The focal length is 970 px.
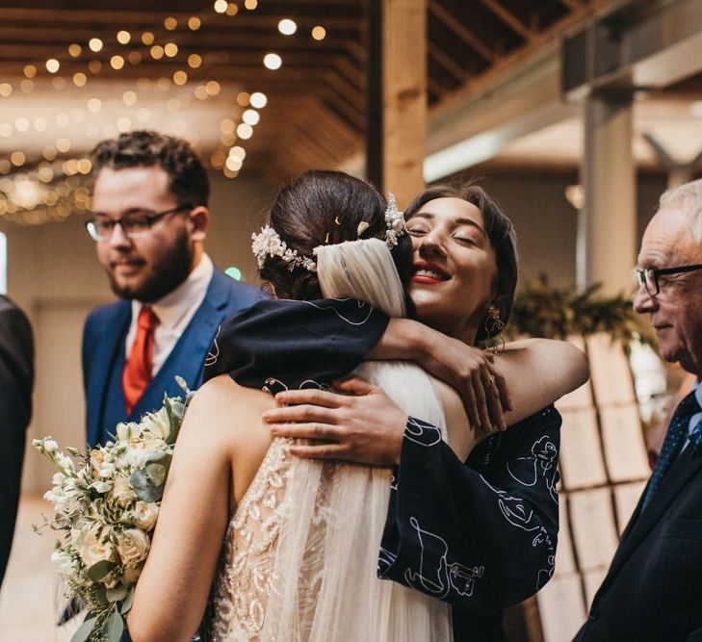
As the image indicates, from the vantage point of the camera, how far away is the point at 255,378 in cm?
148

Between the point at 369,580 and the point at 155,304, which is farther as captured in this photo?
the point at 155,304

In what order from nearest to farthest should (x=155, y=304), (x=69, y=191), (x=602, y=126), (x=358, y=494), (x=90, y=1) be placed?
(x=358, y=494)
(x=155, y=304)
(x=90, y=1)
(x=69, y=191)
(x=602, y=126)

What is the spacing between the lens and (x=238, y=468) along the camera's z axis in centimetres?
145

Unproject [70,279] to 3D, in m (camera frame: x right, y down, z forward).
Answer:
(-2.21, -0.33, 7.62)

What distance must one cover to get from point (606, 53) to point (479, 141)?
95.4 inches

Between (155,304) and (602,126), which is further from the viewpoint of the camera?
(602,126)

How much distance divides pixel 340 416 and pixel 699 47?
5.71m

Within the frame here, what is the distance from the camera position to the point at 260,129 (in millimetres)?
5984

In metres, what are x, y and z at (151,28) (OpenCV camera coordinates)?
(-1.11, -1.63, 5.36)

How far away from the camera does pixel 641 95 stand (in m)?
7.76

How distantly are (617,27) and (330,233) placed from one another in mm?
6181

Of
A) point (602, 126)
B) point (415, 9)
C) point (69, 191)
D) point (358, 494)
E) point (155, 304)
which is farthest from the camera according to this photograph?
point (602, 126)

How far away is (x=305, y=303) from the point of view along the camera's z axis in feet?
4.83

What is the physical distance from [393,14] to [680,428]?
260 centimetres

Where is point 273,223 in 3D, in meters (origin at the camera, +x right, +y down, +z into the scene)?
(-0.13, -0.16, 1.57)

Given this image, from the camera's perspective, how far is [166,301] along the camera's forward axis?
112 inches

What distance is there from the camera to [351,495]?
4.77 feet

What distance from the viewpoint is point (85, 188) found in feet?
19.0

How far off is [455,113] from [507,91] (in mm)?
763

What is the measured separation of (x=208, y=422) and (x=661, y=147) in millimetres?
11371

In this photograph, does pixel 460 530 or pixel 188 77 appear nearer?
pixel 460 530

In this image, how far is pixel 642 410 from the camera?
5.42 meters
